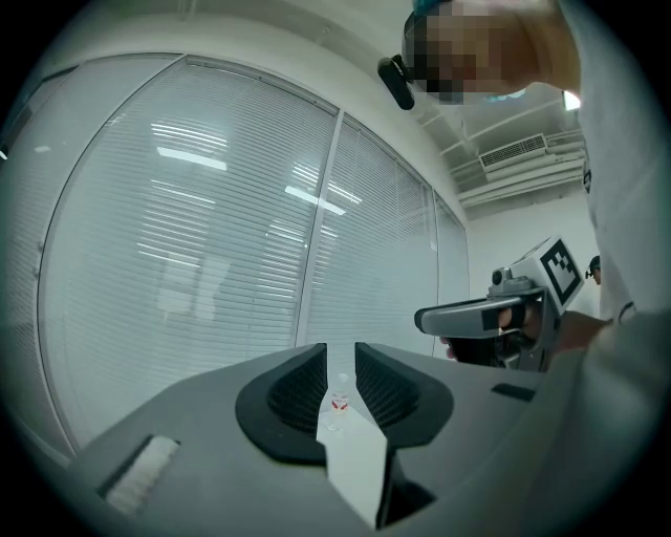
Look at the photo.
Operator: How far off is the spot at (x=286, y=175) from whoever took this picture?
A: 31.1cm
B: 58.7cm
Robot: B
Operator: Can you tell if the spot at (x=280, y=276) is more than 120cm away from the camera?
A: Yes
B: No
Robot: B
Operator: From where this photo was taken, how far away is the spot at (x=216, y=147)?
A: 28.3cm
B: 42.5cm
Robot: B
